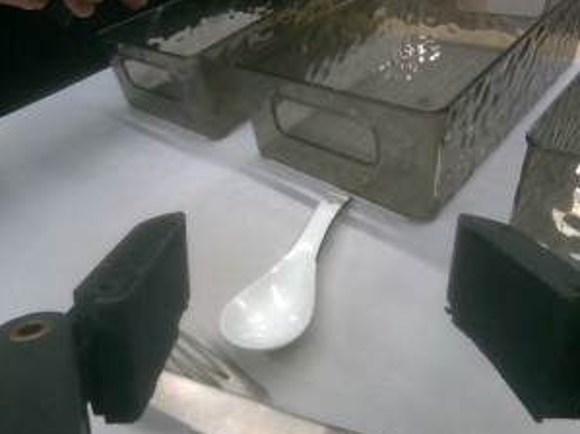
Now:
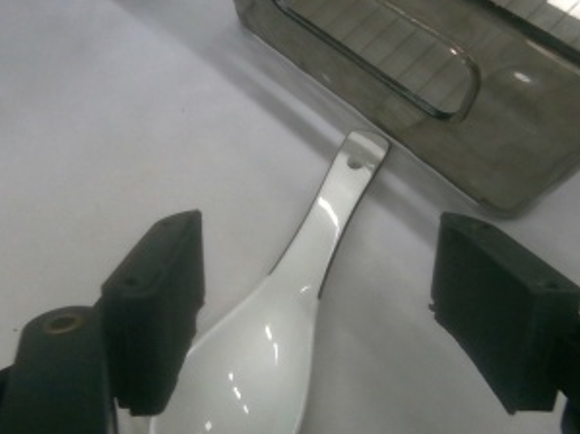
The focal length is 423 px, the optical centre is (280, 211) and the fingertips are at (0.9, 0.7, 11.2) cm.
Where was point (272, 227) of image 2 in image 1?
[285, 242]
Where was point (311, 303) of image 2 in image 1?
[312, 264]
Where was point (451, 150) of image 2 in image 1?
[382, 186]
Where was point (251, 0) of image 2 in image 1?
[267, 136]
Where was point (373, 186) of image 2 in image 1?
[343, 216]
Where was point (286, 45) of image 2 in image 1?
[286, 156]
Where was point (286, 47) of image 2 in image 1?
[286, 158]
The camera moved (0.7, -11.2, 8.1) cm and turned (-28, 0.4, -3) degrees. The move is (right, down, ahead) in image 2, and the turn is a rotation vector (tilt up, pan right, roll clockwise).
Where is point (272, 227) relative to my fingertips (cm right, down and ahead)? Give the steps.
In image 1: (285, 242)
Lens distortion: small
With the camera's turn undone = (285, 242) rotated by (28, -0.4, 3) degrees = (286, 25)
Disparity in y = 25 - 227 = -202 px
Pixels from centre = 25 - 211 = -186 px
Depth = (focal length × move down - pixels from centre × move ahead) / disparity = (423 × (-11.2) - (-186) × 8.1) / (-202) = (-4737.6 - (-1506.6)) / (-202) = -3231 / (-202) = 16.0 cm
Right of the camera = (x - centre x) × depth / focal length = (272 - 280) × 16.0 / 423 = -0.3 cm
Down from the camera = (y - centre y) × depth / focal length = (227 - 211) × 16.0 / 423 = 0.6 cm
Offset = (right, down, depth) - fingertips = (-0.3, 0.6, 16.0) - (0.9, 0.7, 11.2) = (-1.2, -0.1, 4.8) cm
Between the fingers? no
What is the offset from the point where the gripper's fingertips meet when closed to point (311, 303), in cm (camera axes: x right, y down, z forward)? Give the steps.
In image 1: (312, 264)
Lens distortion: small
With the camera's turn undone = (312, 264) rotated by (28, -0.4, 3) degrees = (314, 52)
Disparity in y = 52 - 303 = -251 px
Pixels from centre = 52 - 211 = -159 px
Depth = (focal length × move down - pixels from centre × move ahead) / disparity = (423 × (-11.2) - (-159) × 8.1) / (-251) = (-4737.6 - (-1287.9)) / (-251) = -3449.7 / (-251) = 13.7 cm
Right of the camera = (x - centre x) × depth / focal length = (311 - 280) × 13.7 / 423 = 1.0 cm
Down from the camera = (y - centre y) × depth / focal length = (303 - 211) × 13.7 / 423 = 3.0 cm
Offset = (right, down, depth) - fingertips = (1.0, 3.0, 13.7) - (0.9, 0.7, 11.2) = (0.1, 2.3, 2.5) cm
Between the fingers? no
